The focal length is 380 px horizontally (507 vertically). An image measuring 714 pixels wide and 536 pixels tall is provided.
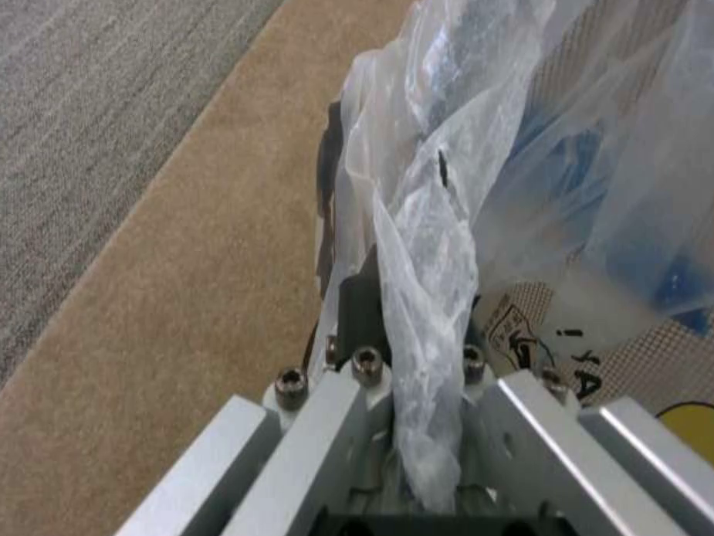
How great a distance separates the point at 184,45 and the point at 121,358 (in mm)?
374

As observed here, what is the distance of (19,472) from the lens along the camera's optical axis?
12.10 inches

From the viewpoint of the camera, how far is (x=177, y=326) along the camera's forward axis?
374 millimetres

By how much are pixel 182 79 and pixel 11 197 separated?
0.228 meters

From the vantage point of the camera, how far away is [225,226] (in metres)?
0.429

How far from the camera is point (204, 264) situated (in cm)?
40.6

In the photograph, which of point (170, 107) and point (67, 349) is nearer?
point (67, 349)

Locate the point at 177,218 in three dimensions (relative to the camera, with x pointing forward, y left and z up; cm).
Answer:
(42.7, 20.2, 4.2)

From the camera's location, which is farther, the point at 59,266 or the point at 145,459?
the point at 59,266

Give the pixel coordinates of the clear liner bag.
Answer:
[427, 301]

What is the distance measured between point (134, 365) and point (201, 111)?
0.273 meters

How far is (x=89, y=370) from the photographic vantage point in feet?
1.140

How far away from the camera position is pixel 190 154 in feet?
1.531

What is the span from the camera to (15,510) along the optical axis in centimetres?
29.6

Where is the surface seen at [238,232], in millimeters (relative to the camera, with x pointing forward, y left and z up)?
(427, 134, 30)

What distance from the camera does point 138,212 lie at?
42.4cm

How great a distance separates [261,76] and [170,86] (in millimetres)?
124

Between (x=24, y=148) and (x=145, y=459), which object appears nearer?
(x=145, y=459)
